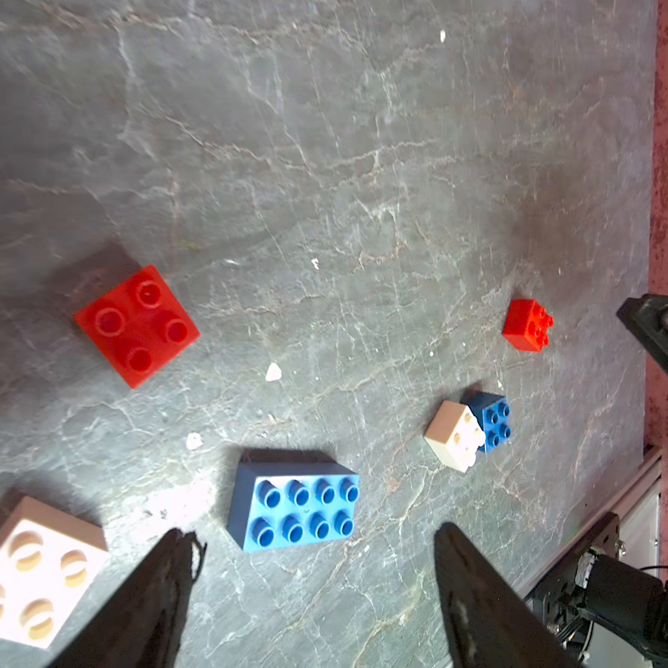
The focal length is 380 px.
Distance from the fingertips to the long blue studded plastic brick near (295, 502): 8.3 cm.
